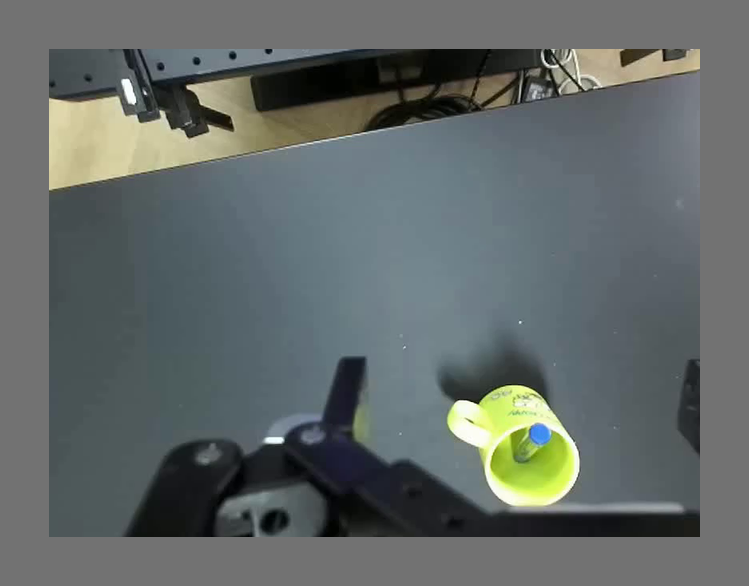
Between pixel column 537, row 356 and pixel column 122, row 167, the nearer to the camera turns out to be pixel column 537, row 356.
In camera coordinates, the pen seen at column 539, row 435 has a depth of 49.5 cm.
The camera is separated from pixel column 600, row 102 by 54.6 cm.
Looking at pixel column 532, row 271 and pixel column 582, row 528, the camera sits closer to pixel column 582, row 528.
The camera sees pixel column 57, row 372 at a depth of 60.9 cm.
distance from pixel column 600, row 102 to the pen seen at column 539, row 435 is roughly 31.6 cm
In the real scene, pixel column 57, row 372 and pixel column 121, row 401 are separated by 6.6 cm, point to point.
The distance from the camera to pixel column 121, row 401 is 61.5 cm.
